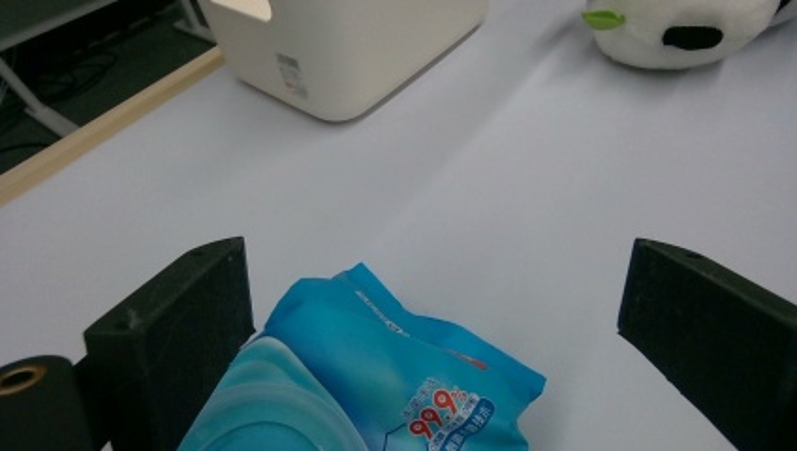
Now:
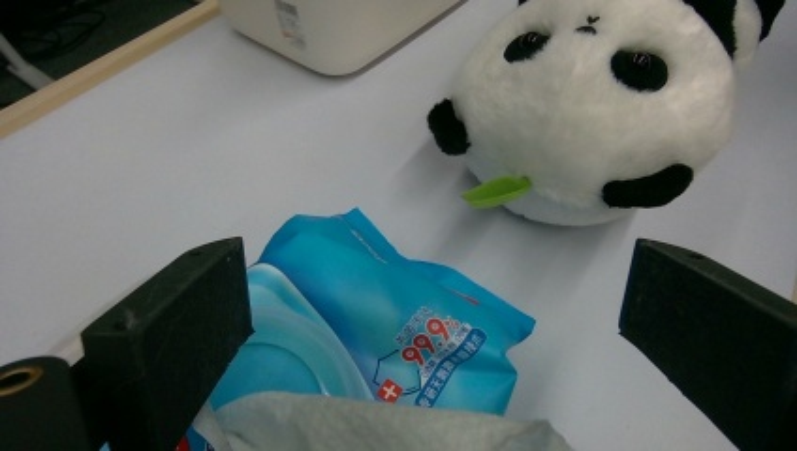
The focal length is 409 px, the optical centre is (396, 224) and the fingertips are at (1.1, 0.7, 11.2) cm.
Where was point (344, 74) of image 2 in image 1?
[349, 119]
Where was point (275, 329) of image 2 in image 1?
[280, 406]
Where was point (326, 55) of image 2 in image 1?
[329, 102]
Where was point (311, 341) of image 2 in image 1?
[318, 418]
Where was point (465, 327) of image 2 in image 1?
[472, 398]
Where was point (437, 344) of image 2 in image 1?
[444, 418]
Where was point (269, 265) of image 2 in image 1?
[273, 339]
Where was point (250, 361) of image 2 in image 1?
[256, 439]
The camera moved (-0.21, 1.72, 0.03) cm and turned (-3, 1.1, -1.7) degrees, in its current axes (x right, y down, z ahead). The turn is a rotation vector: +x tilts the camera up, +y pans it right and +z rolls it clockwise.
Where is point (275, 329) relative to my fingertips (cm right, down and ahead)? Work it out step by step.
In image 1: (280, 406)
Lens distortion: small
Without the rotation = (280, 406) rotated by (3, -1.1, 1.7) degrees = (269, 378)
Parallax in y = 378 - 329 = 49 px
Pixels from centre = 378 - 224 = 154 px
Depth = (focal length * move down - pixels from centre * move ahead) / parallax = (409 * 1.72 - 154 * 0.03) / 49 = (703.48 - 4.62) / 49 = 698.86 / 49 = 14.3 cm
Right of the camera = (x - centre x) * depth / focal length = (275 - 396) * 14.3 / 409 = -4.2 cm
Down from the camera = (y - centre y) * depth / focal length = (329 - 224) * 14.3 / 409 = 3.7 cm
From the fingertips = (right, down, depth) - fingertips = (-4.2, 3.7, 14.3) - (1.1, 0.7, 11.2) = (-5.3, 3.0, 3.1) cm
Between the fingers? no
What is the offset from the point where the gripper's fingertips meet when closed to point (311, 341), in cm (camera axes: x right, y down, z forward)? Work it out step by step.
In image 1: (318, 418)
Lens distortion: small
Without the rotation = (318, 418) rotated by (3, -1.1, 1.7) degrees = (306, 391)
Parallax in y = 391 - 341 = 50 px
Pixels from centre = 391 - 224 = 167 px
Depth = (focal length * move down - pixels from centre * move ahead) / parallax = (409 * 1.72 - 167 * 0.03) / 50 = (703.48 - 5.01) / 50 = 698.47 / 50 = 14.0 cm
Right of the camera = (x - centre x) * depth / focal length = (311 - 396) * 14.0 / 409 = -2.9 cm
Down from the camera = (y - centre y) * depth / focal length = (341 - 224) * 14.0 / 409 = 4.0 cm
From the fingertips = (right, down, depth) - fingertips = (-2.9, 4.0, 14.0) - (1.1, 0.7, 11.2) = (-4.0, 3.3, 2.8) cm
Between the fingers? no
